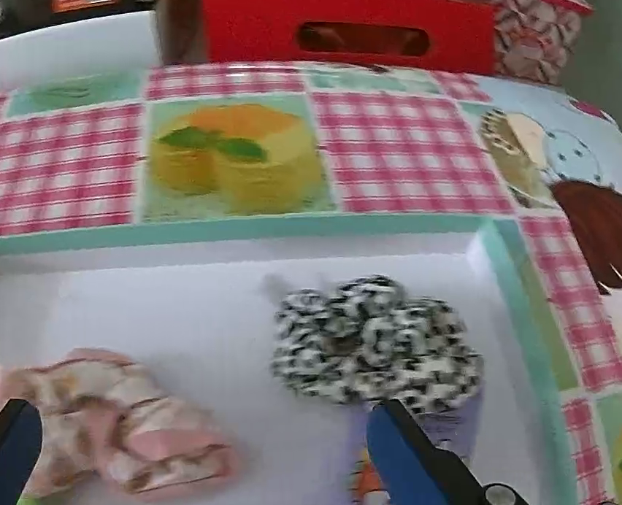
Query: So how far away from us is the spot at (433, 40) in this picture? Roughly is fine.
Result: 0.44 m.
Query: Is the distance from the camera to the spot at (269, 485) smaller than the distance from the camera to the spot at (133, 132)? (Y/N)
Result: Y.
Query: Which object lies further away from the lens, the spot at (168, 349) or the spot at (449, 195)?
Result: The spot at (449, 195).
